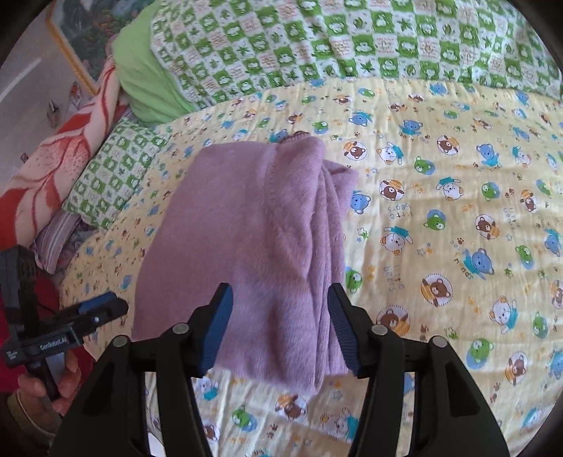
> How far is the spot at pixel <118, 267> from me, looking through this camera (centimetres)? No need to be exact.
37 centimetres
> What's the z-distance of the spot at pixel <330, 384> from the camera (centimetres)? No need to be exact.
15 centimetres
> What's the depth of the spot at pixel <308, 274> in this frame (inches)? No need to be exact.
6 inches
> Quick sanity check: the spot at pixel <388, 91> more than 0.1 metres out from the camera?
yes
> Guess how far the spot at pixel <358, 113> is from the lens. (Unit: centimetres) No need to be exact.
28 centimetres
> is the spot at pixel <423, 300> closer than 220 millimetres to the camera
yes
